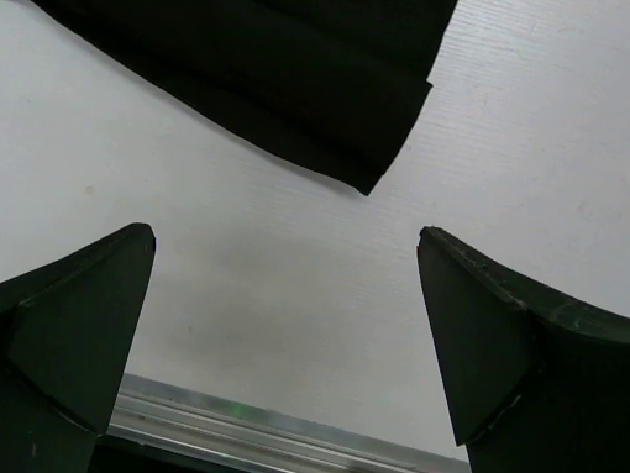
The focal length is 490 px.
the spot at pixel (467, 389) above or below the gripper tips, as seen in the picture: Below.
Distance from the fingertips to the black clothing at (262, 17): 16.9 cm.
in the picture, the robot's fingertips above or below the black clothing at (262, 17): Below.
